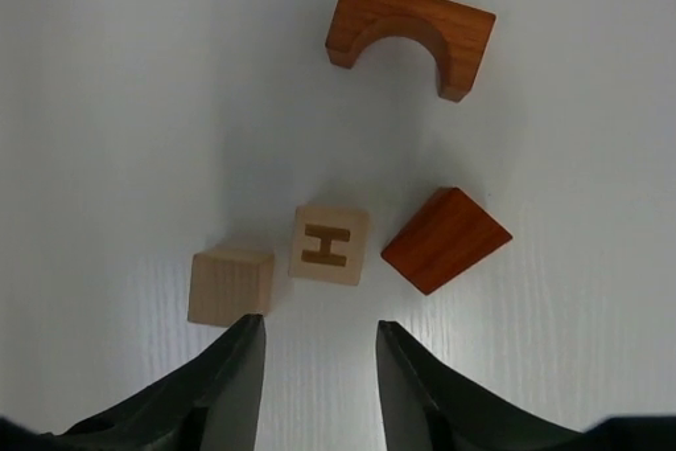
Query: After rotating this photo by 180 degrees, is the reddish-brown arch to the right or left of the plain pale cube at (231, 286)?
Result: left
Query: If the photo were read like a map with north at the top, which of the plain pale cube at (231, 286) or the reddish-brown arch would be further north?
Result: the reddish-brown arch
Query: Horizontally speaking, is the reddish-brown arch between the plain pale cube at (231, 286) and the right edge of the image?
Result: yes
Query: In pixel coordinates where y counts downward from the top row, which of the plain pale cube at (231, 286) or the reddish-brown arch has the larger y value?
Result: the plain pale cube
